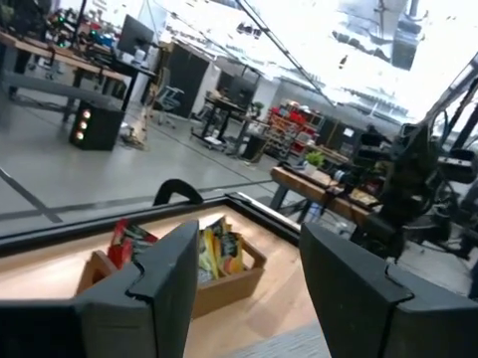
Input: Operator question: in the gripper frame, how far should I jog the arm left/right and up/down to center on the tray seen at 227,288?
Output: 0.4 inches to the left; 8.5 inches down
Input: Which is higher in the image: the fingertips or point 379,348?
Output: The fingertips
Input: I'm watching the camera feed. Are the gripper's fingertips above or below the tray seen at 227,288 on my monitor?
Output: Above
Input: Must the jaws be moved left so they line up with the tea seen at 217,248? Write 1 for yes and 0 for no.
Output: 1
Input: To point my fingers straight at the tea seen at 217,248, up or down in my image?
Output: Down
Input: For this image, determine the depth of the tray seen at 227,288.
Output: 16.3 inches
